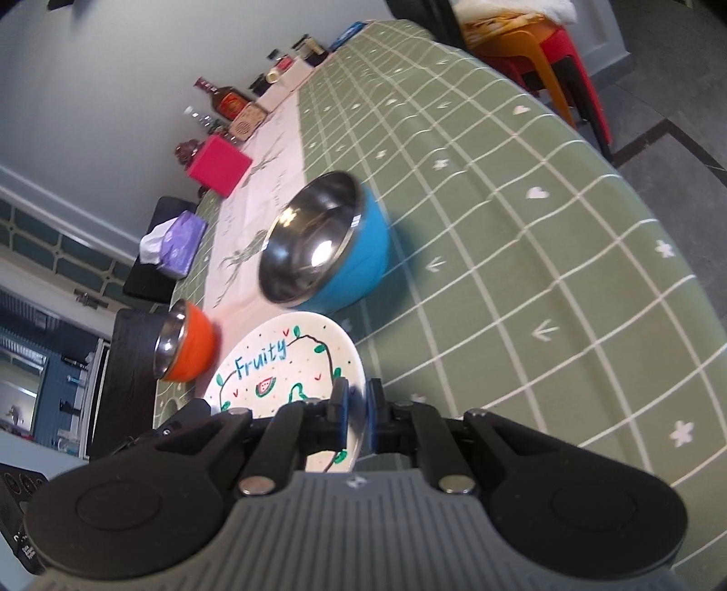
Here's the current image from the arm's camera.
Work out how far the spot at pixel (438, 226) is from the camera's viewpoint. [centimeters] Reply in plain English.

Around 27.5 cm.

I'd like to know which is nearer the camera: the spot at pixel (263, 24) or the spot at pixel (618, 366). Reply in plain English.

That would be the spot at pixel (618, 366).

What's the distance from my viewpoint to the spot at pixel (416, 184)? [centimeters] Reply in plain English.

Depth: 31.2 cm.

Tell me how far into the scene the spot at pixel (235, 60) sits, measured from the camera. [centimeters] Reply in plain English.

79.0 cm, roughly.

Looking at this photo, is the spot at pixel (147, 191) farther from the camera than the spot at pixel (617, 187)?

yes

